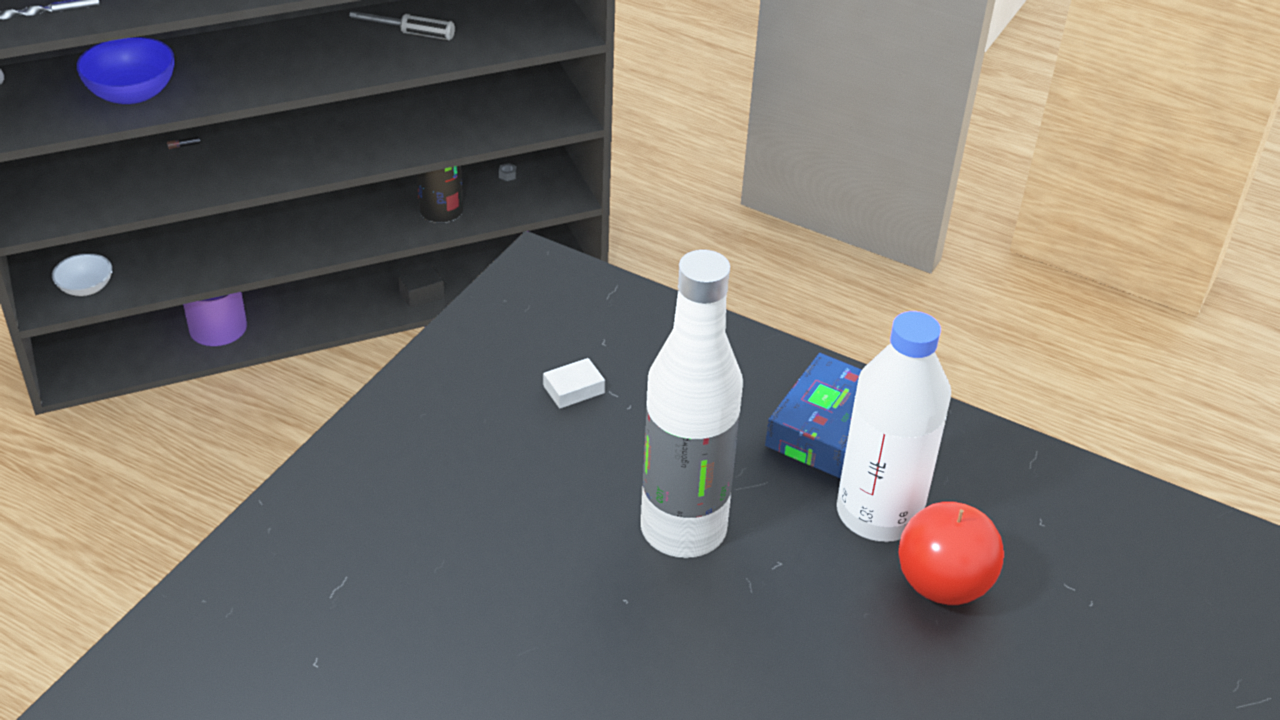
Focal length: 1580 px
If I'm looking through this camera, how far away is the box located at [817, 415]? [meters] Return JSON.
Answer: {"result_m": 1.141}
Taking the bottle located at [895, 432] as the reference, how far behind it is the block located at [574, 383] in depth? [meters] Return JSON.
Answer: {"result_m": 0.155}
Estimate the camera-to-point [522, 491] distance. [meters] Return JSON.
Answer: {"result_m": 1.115}
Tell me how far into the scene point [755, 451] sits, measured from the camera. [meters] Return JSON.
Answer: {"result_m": 1.152}
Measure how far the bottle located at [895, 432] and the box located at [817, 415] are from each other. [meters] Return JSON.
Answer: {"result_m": 0.125}
